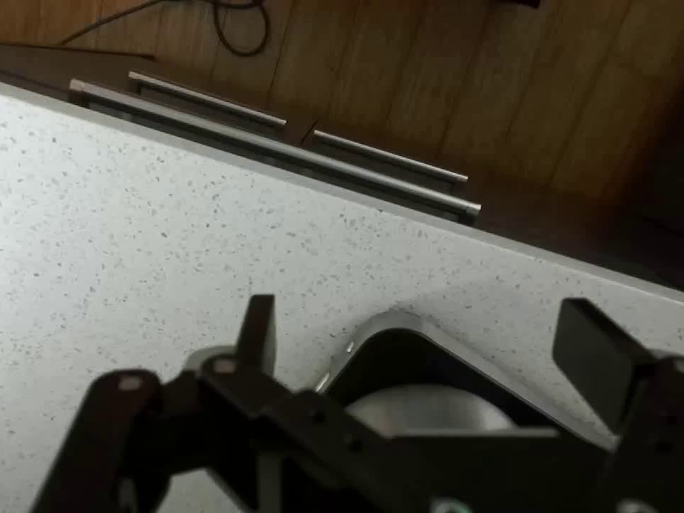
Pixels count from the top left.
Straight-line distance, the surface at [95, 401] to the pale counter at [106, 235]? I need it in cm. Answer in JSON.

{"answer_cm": 28.1}

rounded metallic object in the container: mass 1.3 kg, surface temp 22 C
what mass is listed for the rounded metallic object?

1.3 kg

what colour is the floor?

brown

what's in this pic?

A wrist-camera view of a black gripper over a speckled white counter, with bar handles and a wooden-looking floor beyond.

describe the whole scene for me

The view looks down on a white speckled counter with long metal bar handles along its far edge. A dark-lined container with a rounded metallic object inside sits on the counter, partly hidden by the black gripper. Beyond the counter is a wood-look floor with a dark cable lying on it.

